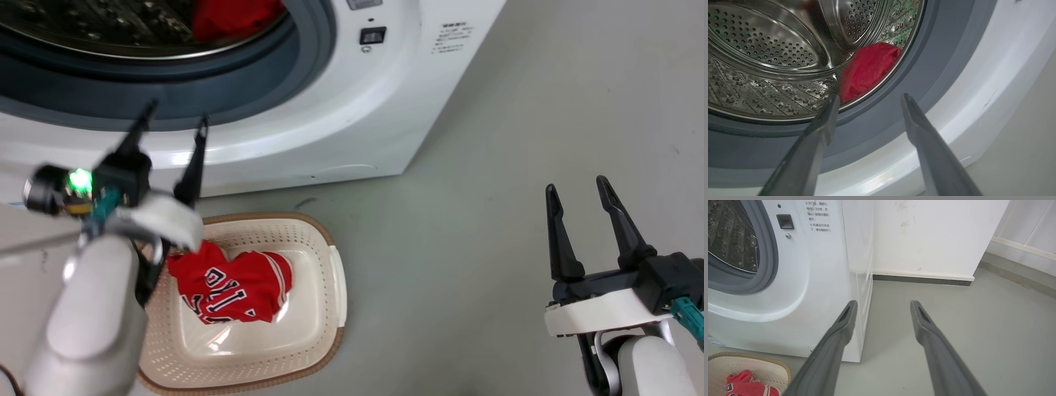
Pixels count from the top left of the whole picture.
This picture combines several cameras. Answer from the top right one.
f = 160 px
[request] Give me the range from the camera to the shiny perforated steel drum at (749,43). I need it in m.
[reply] 0.403m
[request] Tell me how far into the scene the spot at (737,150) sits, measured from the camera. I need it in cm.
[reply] 16.5cm
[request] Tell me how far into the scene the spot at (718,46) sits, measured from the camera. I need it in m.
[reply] 0.371m
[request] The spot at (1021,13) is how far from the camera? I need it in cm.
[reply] 16.8cm
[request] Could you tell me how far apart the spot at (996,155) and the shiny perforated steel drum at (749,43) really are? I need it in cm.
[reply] 79.0cm
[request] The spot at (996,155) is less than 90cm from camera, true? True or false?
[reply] true
